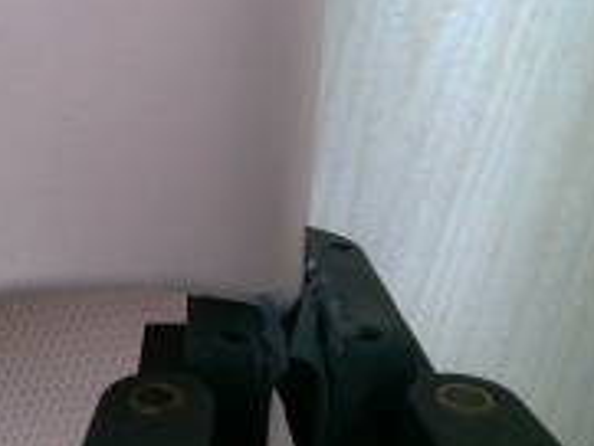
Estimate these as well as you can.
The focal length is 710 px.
From this vantage point, how far off is pixel [569, 96]? Reply in plain English.
Around 6 inches.
Camera distance of pixel [162, 263]? Reply in plain English.
Roughly 3 inches.
Give the depth of the pink slipper seen at [18, 90] relative to the camera. Reply in plain English.
Its depth is about 3 inches.
Distance, pixel [27, 378] to the pink slipper seen at [18, 90]? Reply in plain English.
I'd say 4 inches.
Please report the distance between the lens and pixel [526, 437]. Reply in plain English.
Roughly 3 inches.
In this image, is pixel [119, 126] over 4.7 inches away from the camera? Yes or no?
No.
For pixel [27, 378] and pixel [47, 277], whose distance to the camera is larger? Reply in plain English.
pixel [27, 378]
Give the depth of pixel [513, 418] relative to the camera. Reply in plain English.
I'd estimate 3 inches.
